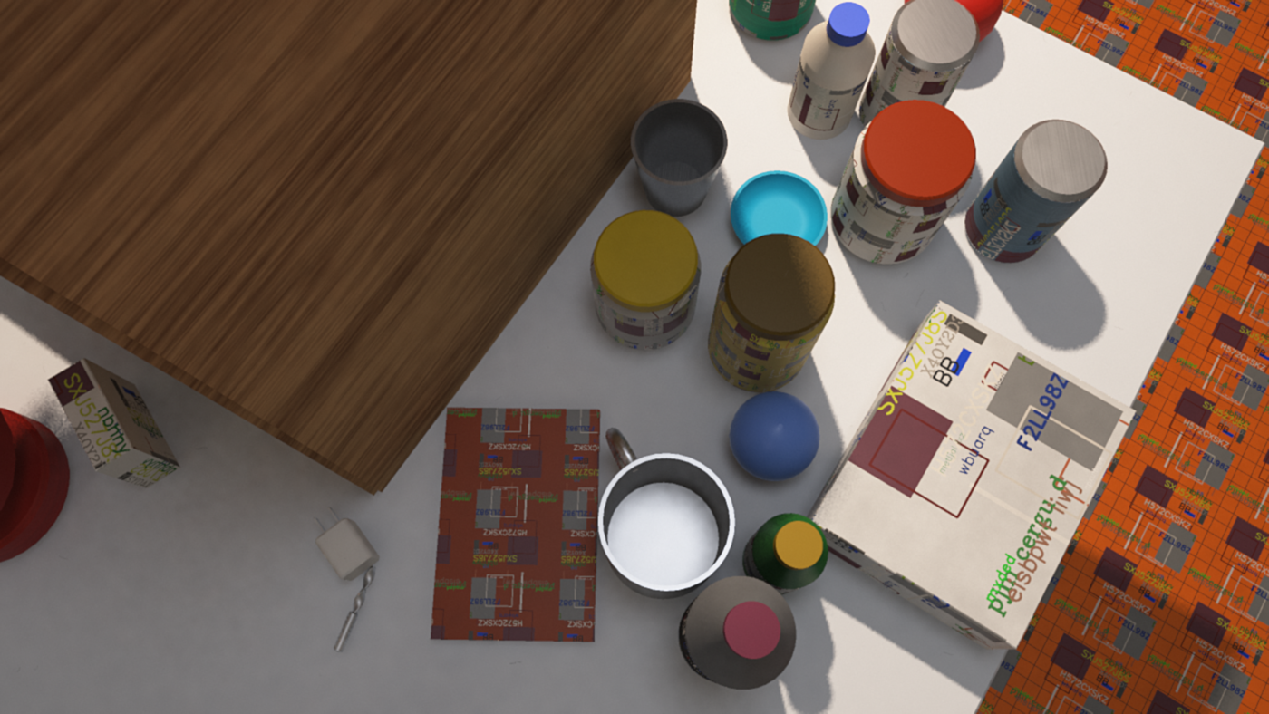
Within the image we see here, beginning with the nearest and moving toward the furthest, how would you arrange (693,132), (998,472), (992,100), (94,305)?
1. (94,305)
2. (998,472)
3. (693,132)
4. (992,100)

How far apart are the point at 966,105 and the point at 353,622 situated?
0.656 m

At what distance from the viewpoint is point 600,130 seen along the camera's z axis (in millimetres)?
728

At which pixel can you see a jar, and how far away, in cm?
(903,181), 69.8 cm

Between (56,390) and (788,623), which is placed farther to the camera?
(56,390)

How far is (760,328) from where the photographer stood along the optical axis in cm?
64.4

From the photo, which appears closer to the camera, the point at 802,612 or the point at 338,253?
the point at 338,253

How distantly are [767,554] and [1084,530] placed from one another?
112.4 centimetres

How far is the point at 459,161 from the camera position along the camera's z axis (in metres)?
0.550

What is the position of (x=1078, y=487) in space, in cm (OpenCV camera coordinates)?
(31.2, 9.2, 69.2)

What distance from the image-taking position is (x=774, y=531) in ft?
2.131

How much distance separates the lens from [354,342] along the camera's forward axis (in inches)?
22.22

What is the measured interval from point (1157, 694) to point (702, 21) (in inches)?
49.54

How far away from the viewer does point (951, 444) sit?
2.302ft

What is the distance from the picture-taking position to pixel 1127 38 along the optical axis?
5.997 feet

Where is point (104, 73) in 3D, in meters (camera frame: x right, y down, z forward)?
(-0.163, -0.087, 0.302)

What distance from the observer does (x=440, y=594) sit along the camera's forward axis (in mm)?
725

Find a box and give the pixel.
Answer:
(970, 477)

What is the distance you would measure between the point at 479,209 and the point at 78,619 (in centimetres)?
44.3
